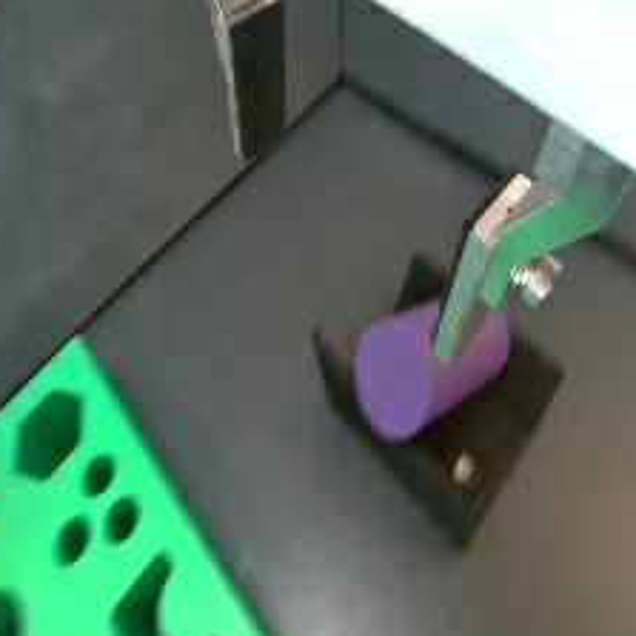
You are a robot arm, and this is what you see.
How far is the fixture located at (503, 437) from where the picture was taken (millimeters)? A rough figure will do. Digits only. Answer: 300
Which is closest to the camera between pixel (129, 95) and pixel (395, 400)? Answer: pixel (395, 400)
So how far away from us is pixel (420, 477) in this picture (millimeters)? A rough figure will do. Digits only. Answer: 261
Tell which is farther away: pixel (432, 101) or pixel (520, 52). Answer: pixel (432, 101)
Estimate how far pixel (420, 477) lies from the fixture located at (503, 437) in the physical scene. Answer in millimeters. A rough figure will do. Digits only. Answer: 76
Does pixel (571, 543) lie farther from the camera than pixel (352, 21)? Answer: No.
